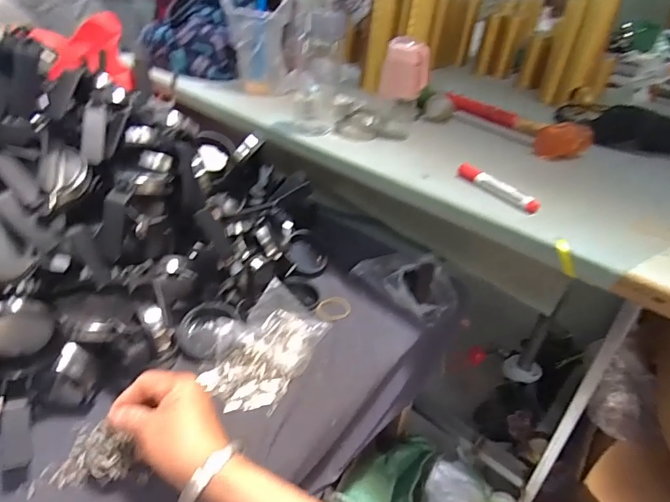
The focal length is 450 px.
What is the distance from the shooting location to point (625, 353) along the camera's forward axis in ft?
2.77

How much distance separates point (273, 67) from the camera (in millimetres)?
926

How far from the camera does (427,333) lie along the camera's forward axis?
25.25 inches

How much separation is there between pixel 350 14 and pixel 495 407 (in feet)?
3.56

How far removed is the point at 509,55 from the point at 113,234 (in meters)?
1.48

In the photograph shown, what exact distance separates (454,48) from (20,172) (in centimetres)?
164.9

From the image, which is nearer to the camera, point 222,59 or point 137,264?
point 137,264

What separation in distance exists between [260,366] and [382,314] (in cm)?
20.0

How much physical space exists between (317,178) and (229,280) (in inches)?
13.01

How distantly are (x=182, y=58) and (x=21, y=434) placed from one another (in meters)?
0.77

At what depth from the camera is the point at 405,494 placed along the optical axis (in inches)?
32.08

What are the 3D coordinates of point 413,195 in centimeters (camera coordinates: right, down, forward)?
(10.3, -7.3, 59.0)

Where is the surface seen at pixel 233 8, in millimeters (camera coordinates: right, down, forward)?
(-192, -459, 845)

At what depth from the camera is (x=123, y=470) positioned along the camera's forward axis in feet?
1.28

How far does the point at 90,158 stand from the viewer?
492mm

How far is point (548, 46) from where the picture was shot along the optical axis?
129.6 centimetres

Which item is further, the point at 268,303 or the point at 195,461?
the point at 268,303

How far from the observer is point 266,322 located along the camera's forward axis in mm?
583

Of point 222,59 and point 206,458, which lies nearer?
point 206,458

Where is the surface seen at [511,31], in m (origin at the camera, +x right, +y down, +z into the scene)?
(0.583, -0.727, 1.479)

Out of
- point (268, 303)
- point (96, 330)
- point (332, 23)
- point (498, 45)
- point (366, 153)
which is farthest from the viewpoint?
point (498, 45)

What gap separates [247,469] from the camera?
338 millimetres

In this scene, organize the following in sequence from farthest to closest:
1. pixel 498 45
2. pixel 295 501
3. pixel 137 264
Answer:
pixel 498 45
pixel 137 264
pixel 295 501
